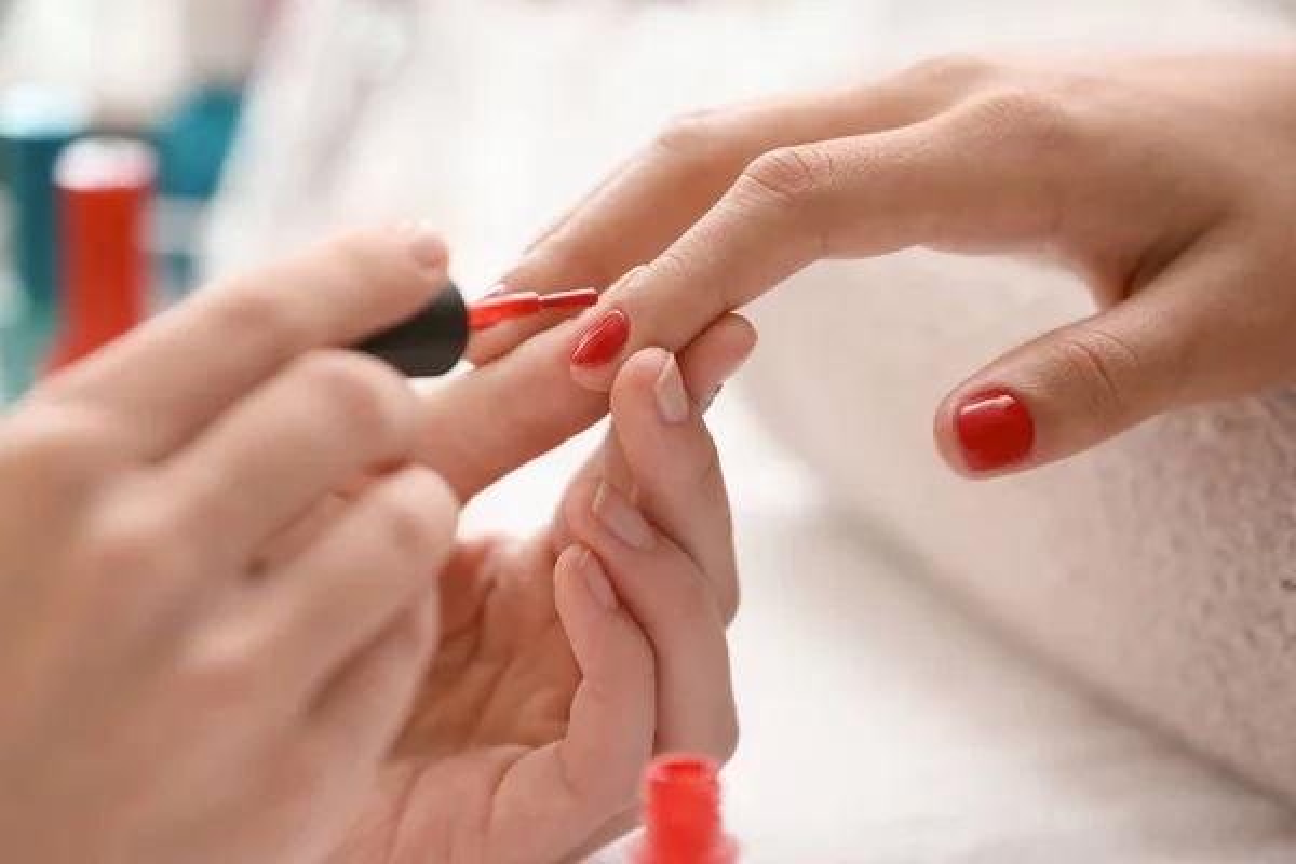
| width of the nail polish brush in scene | 12 mm |
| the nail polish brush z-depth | 385 mm |
